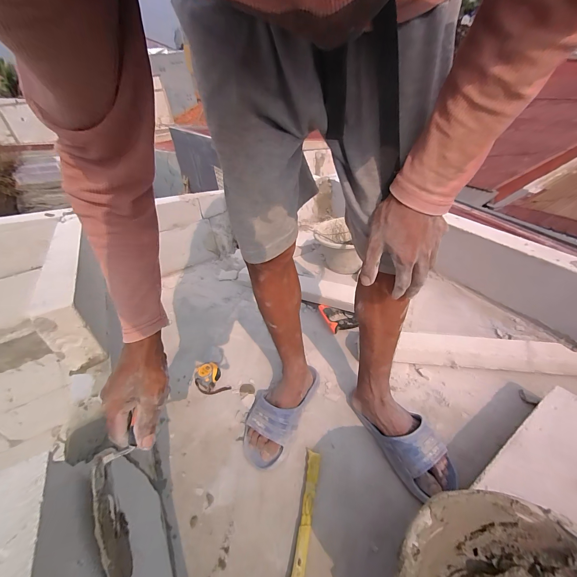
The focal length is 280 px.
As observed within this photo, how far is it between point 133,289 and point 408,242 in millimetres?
350

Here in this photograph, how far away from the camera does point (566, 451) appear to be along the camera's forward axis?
0.52 metres

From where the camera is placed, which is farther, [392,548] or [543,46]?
[392,548]

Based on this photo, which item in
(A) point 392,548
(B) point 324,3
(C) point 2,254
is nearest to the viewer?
(B) point 324,3

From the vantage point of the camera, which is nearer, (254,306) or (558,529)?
(558,529)

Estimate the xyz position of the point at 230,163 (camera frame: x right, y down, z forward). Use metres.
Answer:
(-0.080, -0.172, 0.386)

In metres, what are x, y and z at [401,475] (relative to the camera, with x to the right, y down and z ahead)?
(0.222, 0.370, 0.555)

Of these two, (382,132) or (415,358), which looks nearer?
(382,132)

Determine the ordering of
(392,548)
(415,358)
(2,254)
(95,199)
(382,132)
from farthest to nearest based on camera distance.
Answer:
(2,254) → (415,358) → (392,548) → (382,132) → (95,199)

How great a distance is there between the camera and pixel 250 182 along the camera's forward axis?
382 mm

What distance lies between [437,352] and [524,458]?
0.850 feet

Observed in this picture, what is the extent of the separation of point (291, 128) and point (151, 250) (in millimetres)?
249

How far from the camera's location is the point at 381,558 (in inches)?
18.93

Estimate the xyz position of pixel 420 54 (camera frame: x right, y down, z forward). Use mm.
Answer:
(154, -273, 328)

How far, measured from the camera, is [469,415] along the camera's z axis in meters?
0.64

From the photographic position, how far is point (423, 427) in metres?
0.59

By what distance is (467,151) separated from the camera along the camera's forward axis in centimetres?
30.0

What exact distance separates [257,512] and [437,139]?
67.6 centimetres

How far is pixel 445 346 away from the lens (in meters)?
0.71

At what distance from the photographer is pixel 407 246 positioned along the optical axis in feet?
1.20

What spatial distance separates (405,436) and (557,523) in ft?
0.82

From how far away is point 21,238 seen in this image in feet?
3.02

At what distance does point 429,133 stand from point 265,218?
0.22 m
